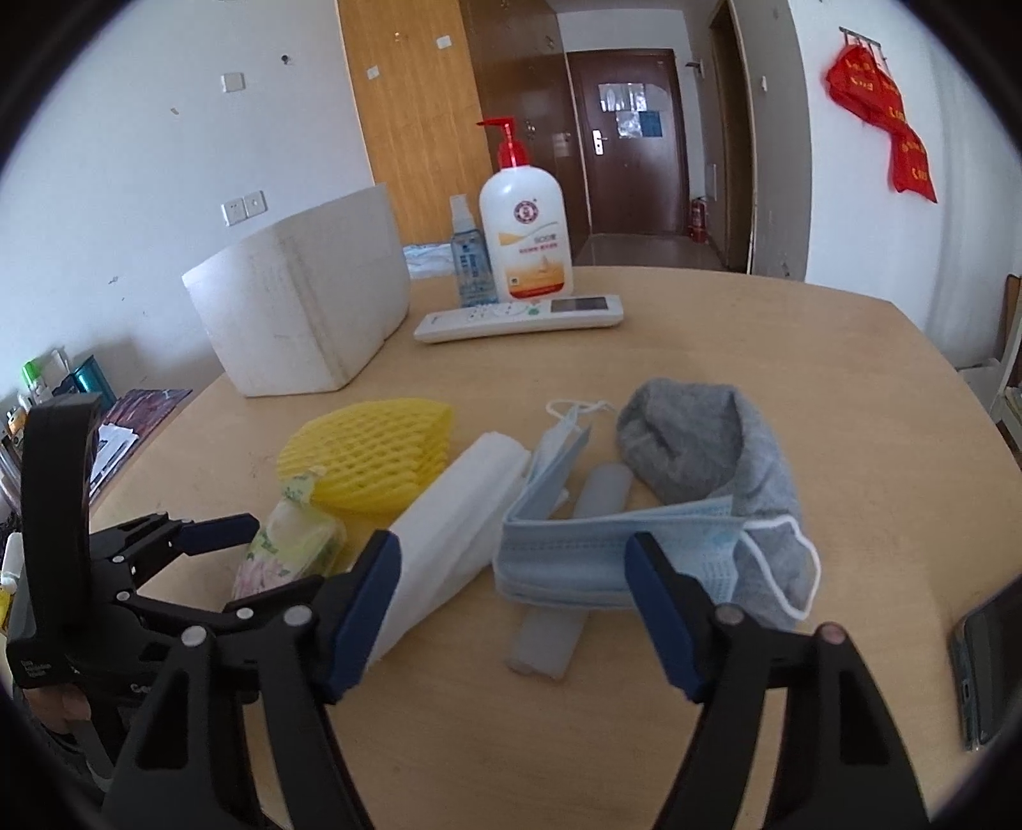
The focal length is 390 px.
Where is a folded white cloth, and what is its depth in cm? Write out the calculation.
Position in the image: (460, 530)
Edge pixels: (402, 514), (471, 581)
Apparent size = √((471 − 402)² + (581 − 514)²) = 96 px
Physical size ≈ 4.0 cm
Distance from the camera = focal length × physical size / apparent size = 390 × 4.0 / 96 = 16.2 cm
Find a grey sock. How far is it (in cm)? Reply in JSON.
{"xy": [703, 440], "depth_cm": 15.1}
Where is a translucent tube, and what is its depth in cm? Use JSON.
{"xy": [550, 645], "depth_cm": 13.1}
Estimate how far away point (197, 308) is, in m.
0.286
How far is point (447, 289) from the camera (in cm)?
48.4
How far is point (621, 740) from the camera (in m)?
0.102
